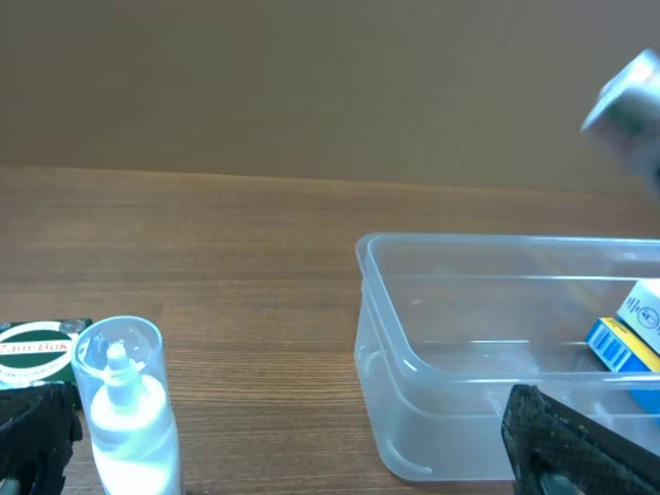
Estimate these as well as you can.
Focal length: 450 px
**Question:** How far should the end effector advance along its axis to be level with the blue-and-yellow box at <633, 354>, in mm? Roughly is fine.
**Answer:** 186 mm

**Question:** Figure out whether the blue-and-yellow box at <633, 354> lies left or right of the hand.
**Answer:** Right

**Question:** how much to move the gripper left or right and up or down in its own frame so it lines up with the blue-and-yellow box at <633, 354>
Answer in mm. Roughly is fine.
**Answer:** 249 mm right and 139 mm down

